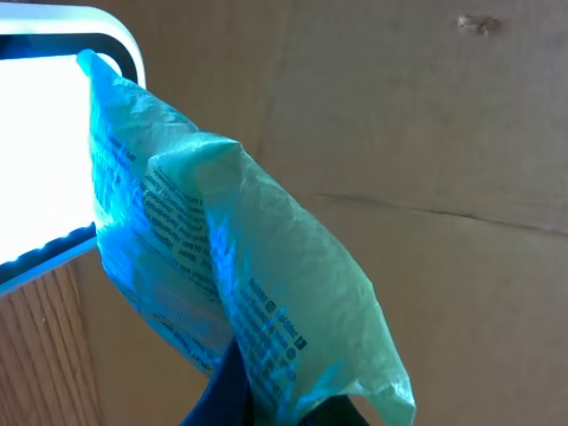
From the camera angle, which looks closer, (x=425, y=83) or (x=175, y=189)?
(x=175, y=189)

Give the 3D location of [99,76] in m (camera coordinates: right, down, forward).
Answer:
(-0.047, -0.035, 0.095)

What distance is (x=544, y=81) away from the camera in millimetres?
187

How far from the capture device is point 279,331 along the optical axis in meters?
0.068

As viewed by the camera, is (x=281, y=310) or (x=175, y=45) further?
(x=175, y=45)

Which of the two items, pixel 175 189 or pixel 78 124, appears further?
pixel 78 124

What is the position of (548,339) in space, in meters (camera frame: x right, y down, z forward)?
(0.169, 0.081, 0.248)

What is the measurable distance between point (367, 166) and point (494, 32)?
8.6 centimetres

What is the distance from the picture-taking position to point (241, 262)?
73 mm

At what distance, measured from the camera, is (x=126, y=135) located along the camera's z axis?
0.089 metres

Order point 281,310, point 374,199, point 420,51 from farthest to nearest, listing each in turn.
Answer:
point 374,199
point 420,51
point 281,310

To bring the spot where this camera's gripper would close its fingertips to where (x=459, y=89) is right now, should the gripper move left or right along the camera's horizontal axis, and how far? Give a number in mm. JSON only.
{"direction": "right", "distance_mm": 91}

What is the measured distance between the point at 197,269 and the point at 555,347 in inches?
10.47

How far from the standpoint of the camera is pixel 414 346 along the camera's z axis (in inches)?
10.39

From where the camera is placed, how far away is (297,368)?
6.5 cm

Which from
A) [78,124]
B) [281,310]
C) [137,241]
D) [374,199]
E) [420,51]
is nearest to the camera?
[281,310]

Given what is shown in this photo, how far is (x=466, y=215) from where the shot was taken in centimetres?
22.2

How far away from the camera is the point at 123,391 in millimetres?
331

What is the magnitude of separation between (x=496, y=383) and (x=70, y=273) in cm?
30.3

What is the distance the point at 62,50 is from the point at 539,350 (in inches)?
12.02

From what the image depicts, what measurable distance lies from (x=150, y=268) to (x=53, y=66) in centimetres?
7.2

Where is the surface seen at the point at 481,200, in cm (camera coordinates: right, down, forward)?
(11.0, -0.7, 21.6)

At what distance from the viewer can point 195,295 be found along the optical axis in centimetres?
8.7

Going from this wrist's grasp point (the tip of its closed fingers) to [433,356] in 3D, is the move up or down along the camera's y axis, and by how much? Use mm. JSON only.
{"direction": "down", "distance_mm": 64}

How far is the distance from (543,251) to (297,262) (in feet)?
0.695

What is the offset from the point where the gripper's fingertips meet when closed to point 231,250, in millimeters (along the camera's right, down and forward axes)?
(-8, -27, -20)

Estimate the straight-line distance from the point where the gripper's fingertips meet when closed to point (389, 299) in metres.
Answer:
0.173
